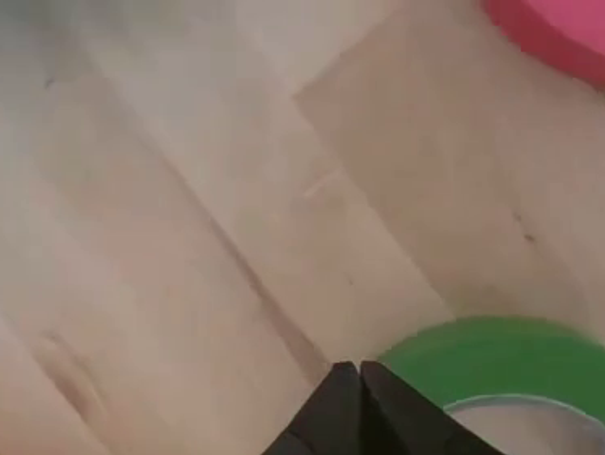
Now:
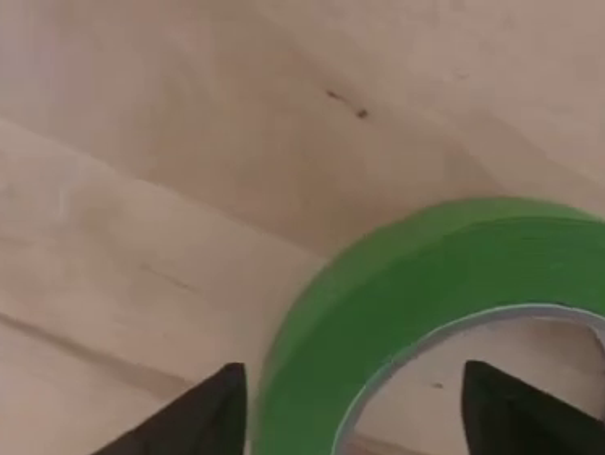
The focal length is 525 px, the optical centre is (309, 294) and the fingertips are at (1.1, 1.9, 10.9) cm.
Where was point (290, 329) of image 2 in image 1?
[406, 347]
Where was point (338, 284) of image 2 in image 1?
[455, 336]
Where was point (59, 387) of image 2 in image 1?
[228, 304]
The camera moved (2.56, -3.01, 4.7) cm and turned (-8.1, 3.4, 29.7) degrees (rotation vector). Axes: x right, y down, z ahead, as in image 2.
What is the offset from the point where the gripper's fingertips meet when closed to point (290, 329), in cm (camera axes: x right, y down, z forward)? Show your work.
Match in image 1: (406, 347)
Lens distortion: small
Without the rotation = (406, 347) rotated by (8.1, -3.4, -29.7) degrees = (370, 229)
Shift in y = 229 − 329 = -100 px
Pixels from centre = 229 − 294 = -65 px
Depth = (focal length × move down − pixels from centre × move ahead) ÷ shift = (525 × (-3.01) − (-65) × 4.7) ÷ (-100) = (-1580.25 − (-305.5)) ÷ (-100) = -1274.75 ÷ (-100) = 12.7 cm
Right of the camera = (x − centre x) × depth ÷ focal length = (290 − 309) × 12.7 ÷ 525 = -0.5 cm
Down from the camera = (y − centre y) × depth ÷ focal length = (329 − 294) × 12.7 ÷ 525 = 0.8 cm
From the fingertips = (right, down, depth) − fingertips = (-0.5, 0.8, 12.7) − (1.1, 1.9, 10.9) = (-1.6, -1.1, 1.8) cm
Between the fingers? no
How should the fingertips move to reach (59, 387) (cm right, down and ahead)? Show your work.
Match in image 1: (228, 304)
Lens distortion: small
Without the rotation = (228, 304) rotated by (8.1, -3.4, -29.7) degrees = (194, 280)
Shift in x = 194 − 59 = 135 px
Pixels from centre = 194 − 309 = -115 px
Depth = (focal length × move right − pixels from centre × move ahead) ÷ shift = (525 × 2.56 − (-115) × 4.7) ÷ 135 = (1344 − (-540.5)) ÷ 135 = 1884.5 ÷ 135 = 14.0 cm
Right of the camera = (x − centre x) × depth ÷ focal length = (59 − 309) × 14.0 ÷ 525 = -6.7 cm
Down from the camera = (y − centre y) × depth ÷ focal length = (387 − 294) × 14.0 ÷ 525 = 2.5 cm
From the fingertips = (right, down, depth) − fingertips = (-6.7, 2.5, 14.0) − (1.1, 1.9, 10.9) = (-7.8, 0.6, 3.1) cm
Between the fingers? no
